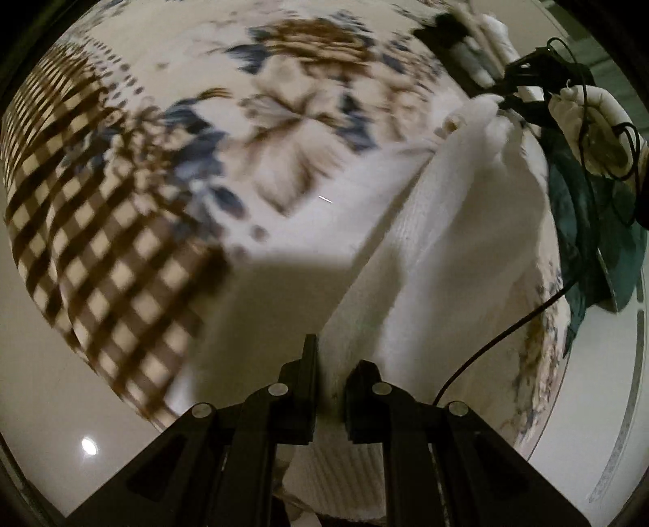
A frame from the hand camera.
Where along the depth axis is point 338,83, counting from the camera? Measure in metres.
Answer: 0.197 metres
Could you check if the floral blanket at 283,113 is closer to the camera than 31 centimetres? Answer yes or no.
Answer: yes
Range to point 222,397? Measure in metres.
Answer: 0.133 metres
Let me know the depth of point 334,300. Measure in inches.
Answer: 6.6 inches
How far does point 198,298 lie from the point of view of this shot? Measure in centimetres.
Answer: 13.7 centimetres
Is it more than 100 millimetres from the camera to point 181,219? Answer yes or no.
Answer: yes
